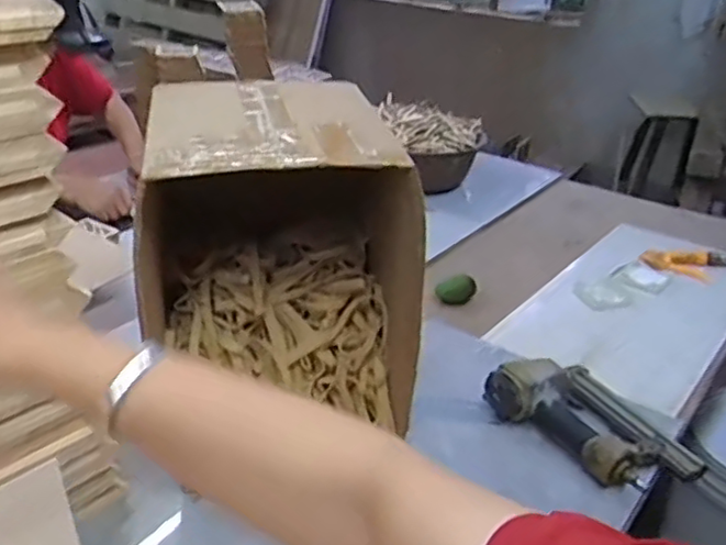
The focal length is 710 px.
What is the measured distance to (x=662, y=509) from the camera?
131.7 centimetres

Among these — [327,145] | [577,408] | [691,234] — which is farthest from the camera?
[691,234]

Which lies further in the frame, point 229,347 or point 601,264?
point 601,264

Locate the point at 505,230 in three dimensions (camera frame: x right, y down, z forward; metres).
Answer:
(0.290, -0.086, 1.443)

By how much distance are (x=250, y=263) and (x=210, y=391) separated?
453 mm

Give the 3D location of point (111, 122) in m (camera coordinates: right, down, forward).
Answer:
(-0.567, -0.338, 1.593)

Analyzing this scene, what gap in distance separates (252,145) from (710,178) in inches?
79.00

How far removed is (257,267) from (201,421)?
460mm

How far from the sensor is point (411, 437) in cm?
86.1

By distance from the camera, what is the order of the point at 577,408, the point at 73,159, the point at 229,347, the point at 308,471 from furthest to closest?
the point at 73,159 > the point at 577,408 > the point at 229,347 > the point at 308,471

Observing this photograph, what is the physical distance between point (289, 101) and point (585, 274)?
662mm

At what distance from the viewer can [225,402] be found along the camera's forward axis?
1.284 feet

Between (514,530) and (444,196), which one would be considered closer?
(514,530)

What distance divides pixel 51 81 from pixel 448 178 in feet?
2.844

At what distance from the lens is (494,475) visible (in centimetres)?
82.7

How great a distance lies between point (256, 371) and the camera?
0.793m

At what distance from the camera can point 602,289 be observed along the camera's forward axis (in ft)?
3.940

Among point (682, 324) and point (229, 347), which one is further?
point (682, 324)

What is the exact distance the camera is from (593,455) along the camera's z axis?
2.643ft

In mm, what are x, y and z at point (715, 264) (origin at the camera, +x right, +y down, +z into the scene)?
(637, -15, 1284)

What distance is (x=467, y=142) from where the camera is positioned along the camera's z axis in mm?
1542

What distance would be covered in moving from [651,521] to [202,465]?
1.177 m

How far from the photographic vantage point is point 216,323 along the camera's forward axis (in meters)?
0.818
